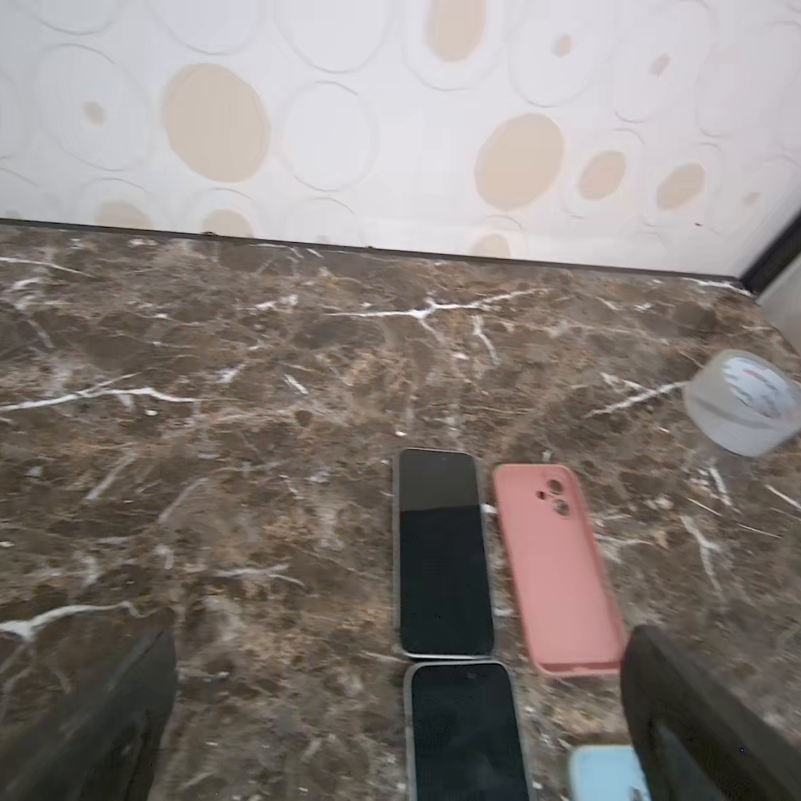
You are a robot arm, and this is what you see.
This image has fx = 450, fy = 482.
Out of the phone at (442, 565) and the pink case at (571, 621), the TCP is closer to the phone.
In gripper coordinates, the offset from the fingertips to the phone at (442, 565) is 3.5 cm to the right, 16.0 cm down and 17.9 cm forward.
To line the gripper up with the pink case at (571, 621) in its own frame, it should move 12.8 cm to the right and 19.3 cm down.
